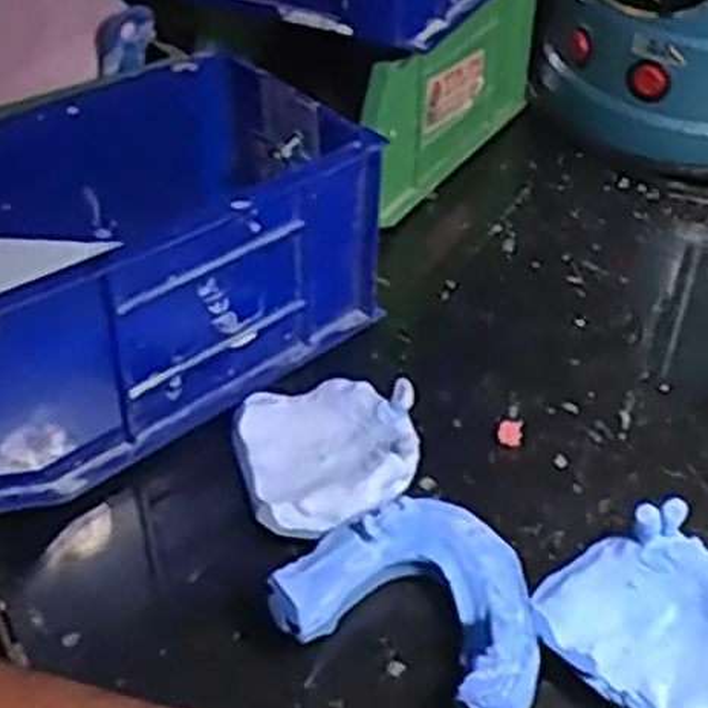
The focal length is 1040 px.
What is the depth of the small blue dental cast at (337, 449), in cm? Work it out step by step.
Opposite edges: (236, 456), (420, 456)
Actual span ≈ 6.3 cm
Span in pixels = 420 - 236 = 184 px
Depth = focal length * actual span / span in pixels = 1040 * 6.3 / 184 = 35.6 cm
